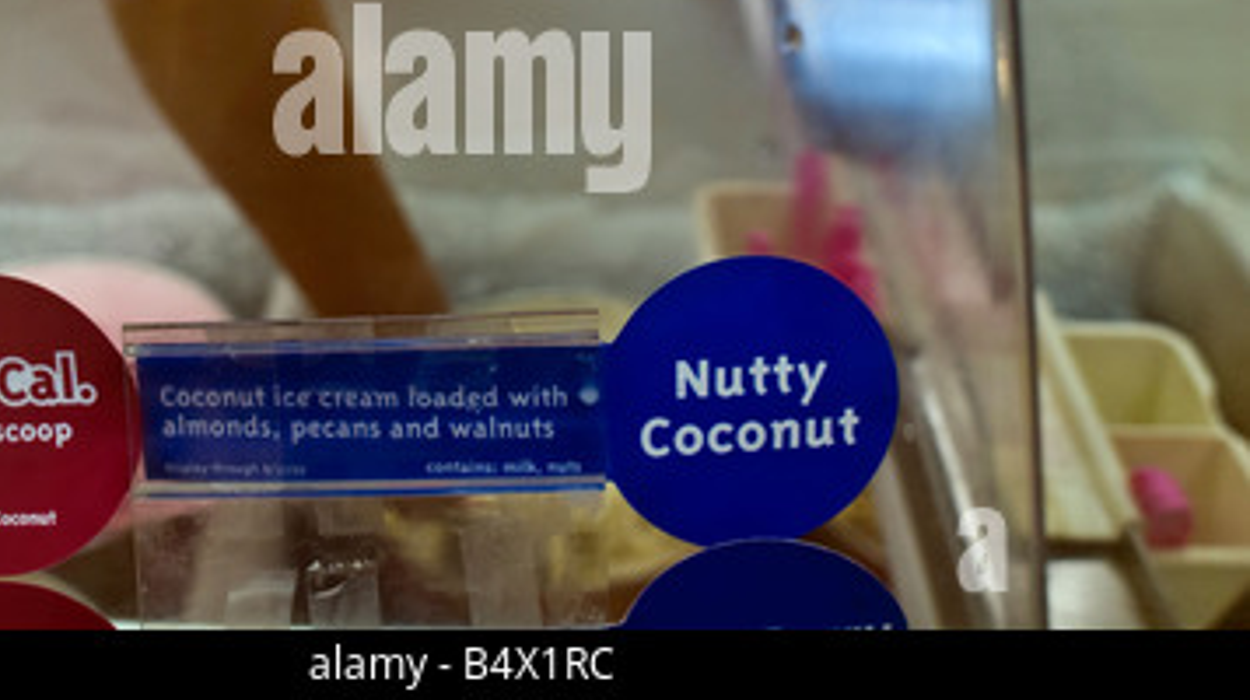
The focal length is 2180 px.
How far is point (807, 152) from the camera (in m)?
0.734
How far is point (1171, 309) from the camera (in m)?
0.732
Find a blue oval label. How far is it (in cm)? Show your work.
Pixel: (747, 400)
Edge pixels: (621, 491), (873, 316)
Size in pixels = sqrt((873 - 621)^2 + (491 - 316)^2) = 307 px
Actual size: about 7.6 cm
Distance = focal length * actual size / size in pixels = 2180 * 7.6 / 307 = 54.0 cm
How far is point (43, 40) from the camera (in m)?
0.753
